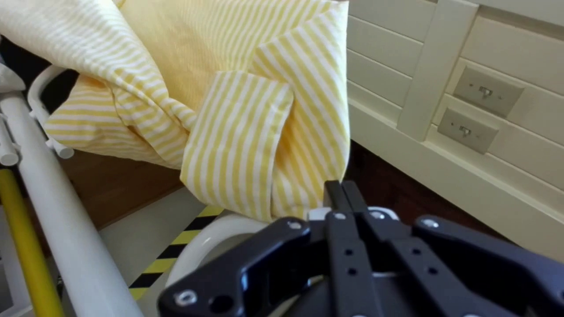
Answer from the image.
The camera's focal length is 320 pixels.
Comparing the white curved hook at <206, 237> and the white panelled wall at <387, 75>, the smaller distance from the camera belongs to the white curved hook.
Going straight from the white panelled wall at <387, 75> to the white curved hook at <206, 237> covers 69.4 cm.
The distance of the spot at pixel <439, 161> from the spot at pixel <399, 35> is about 30.6 cm.
The depth of the spot at pixel <250, 242> is 10.8 cm.
